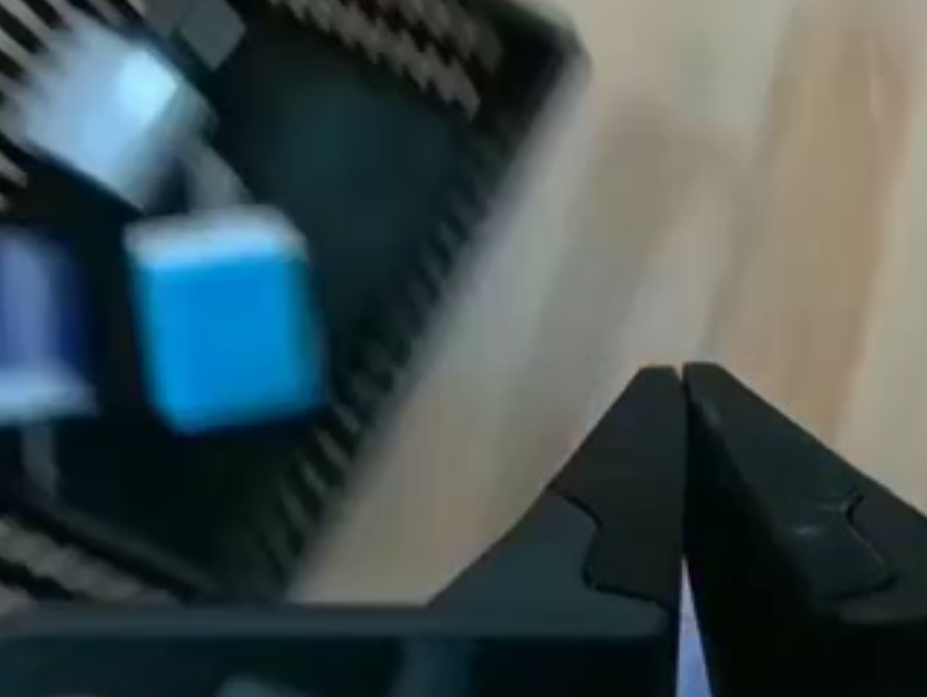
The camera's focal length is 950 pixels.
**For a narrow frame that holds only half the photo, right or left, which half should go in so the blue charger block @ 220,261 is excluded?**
right

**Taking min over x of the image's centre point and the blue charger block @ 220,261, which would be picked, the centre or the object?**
the object

